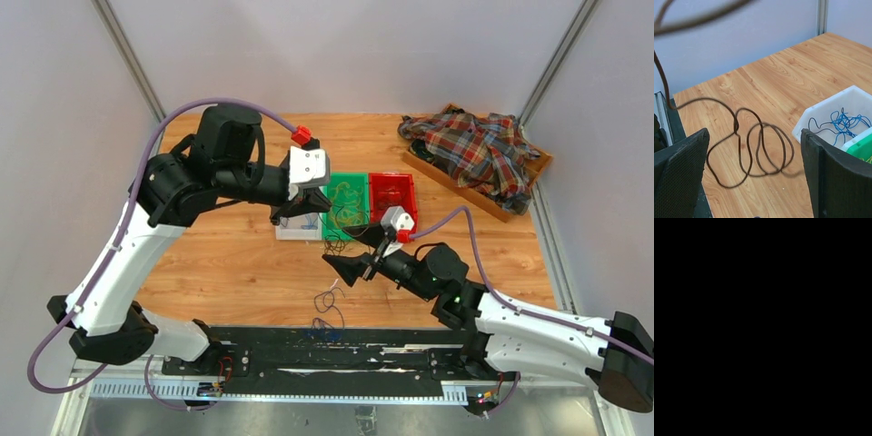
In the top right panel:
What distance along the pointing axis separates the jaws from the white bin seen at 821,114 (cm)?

19.0 cm

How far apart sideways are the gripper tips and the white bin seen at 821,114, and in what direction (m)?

0.136 m to the right

